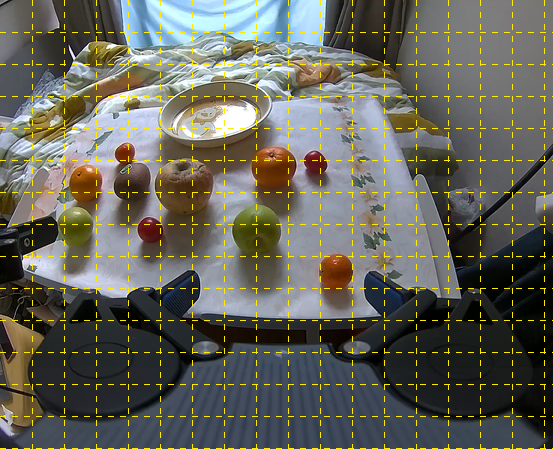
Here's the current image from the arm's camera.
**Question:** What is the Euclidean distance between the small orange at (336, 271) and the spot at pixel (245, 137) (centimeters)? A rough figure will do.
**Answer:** 26cm

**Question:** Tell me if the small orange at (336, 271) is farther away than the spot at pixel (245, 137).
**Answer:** no

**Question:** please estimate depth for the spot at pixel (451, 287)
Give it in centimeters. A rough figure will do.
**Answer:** 23cm

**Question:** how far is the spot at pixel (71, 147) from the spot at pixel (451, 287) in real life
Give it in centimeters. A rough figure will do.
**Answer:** 68cm

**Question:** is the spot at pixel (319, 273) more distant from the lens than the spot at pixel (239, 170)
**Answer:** no

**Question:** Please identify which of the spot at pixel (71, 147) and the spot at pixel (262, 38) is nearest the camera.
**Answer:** the spot at pixel (71, 147)

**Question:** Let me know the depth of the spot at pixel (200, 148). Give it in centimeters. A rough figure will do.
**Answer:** 39cm

